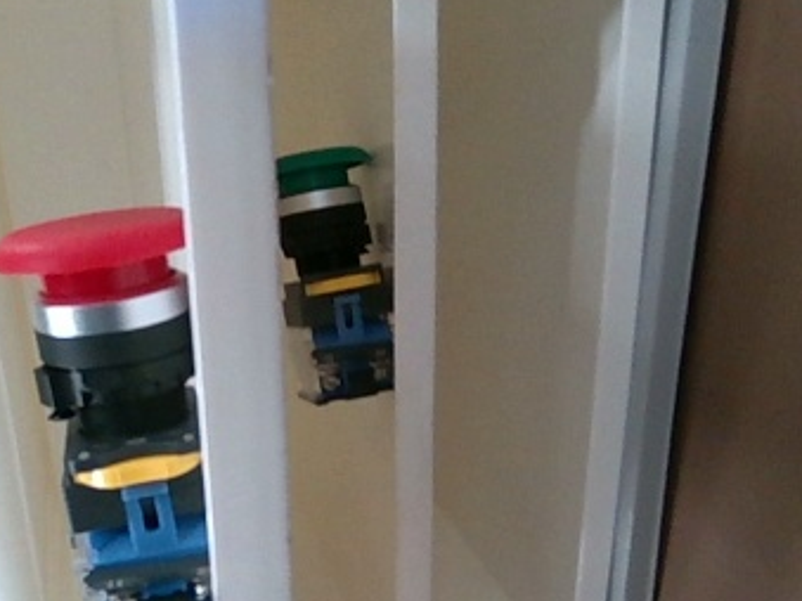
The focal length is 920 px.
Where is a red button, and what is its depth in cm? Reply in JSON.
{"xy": [107, 256], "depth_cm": 16.6}
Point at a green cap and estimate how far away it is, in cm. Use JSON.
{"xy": [318, 169], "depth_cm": 27.8}
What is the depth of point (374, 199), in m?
0.282
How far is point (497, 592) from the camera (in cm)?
38.1
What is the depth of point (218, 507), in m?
0.140
